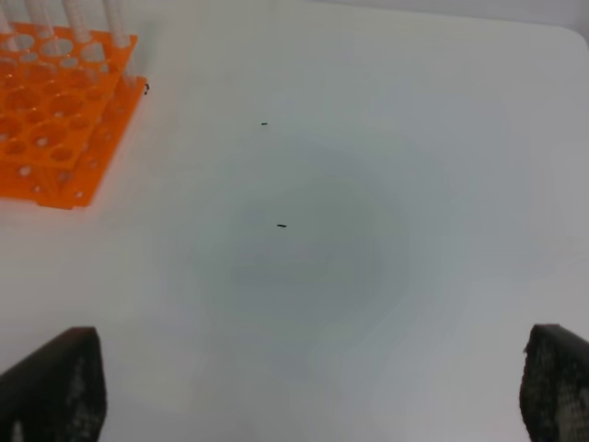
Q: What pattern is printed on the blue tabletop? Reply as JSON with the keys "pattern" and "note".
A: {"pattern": null, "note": "The tabletop isn't blue; it is a plain pale grey-white with a couple of small dark marks."}
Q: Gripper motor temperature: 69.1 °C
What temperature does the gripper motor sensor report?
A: 69.1 °C
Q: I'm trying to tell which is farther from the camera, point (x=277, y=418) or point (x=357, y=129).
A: Point (x=357, y=129)
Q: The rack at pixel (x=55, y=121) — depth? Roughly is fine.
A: 0.45 metres
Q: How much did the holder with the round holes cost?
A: Can't tell from the photo
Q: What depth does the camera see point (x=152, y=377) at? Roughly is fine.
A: 0.38 metres
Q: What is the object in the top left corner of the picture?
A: A test tube rack holding tubes
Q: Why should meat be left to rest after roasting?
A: Resting lets the juices settle back through the meat, so it stays moist when cut.
